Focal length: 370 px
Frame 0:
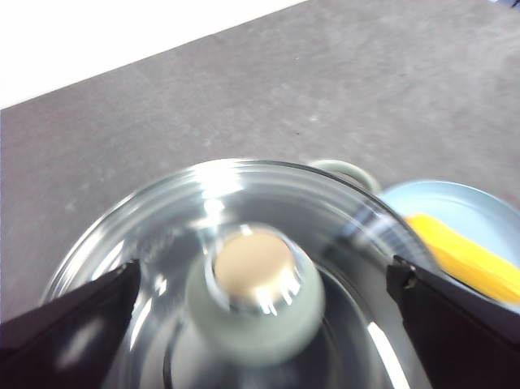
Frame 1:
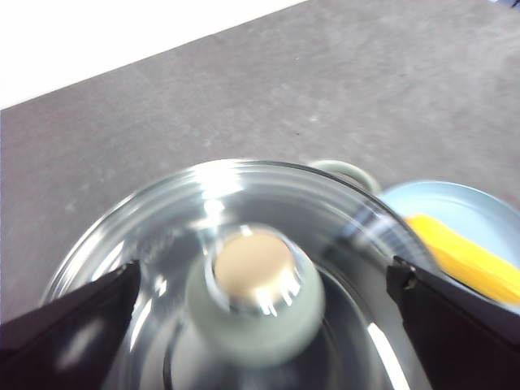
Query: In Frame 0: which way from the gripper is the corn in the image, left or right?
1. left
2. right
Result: 2.
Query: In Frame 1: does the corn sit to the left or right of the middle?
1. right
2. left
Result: 1.
